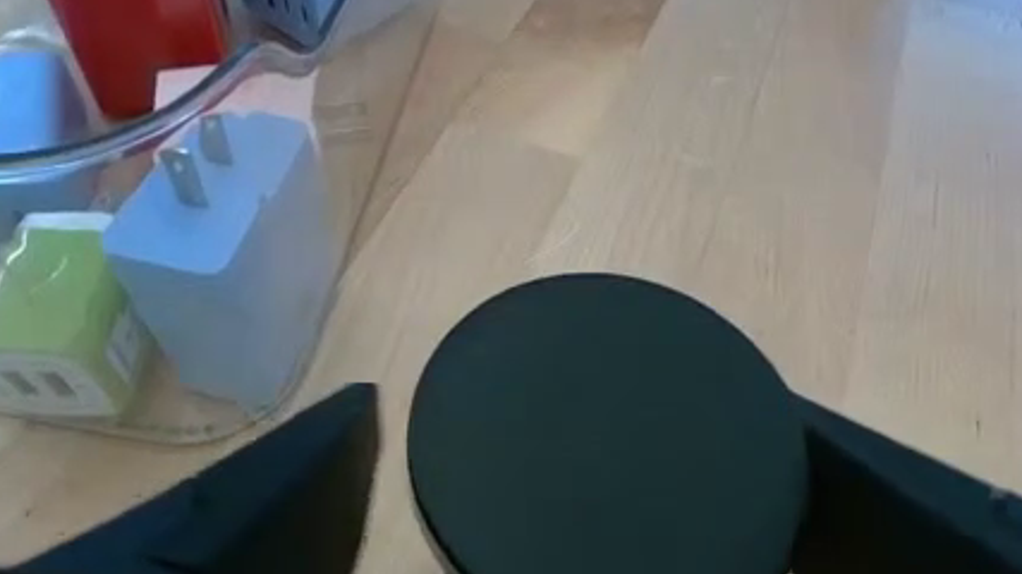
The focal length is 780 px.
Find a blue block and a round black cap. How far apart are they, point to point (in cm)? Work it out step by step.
Blue block: pixel (228, 261), depth ≈ 15.3 cm
Round black cap: pixel (606, 436), depth ≈ 8.7 cm
Gap across the image ≈ 6.8 cm
Depth gap = 15.3 − 8.7 = 6.6 cm
Distance = √(gap across the image² + depth gap²) = √(6.8² + 6.6²) = 9.5 cm
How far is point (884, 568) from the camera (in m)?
0.076
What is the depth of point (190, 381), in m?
0.185
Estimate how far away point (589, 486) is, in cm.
8.4
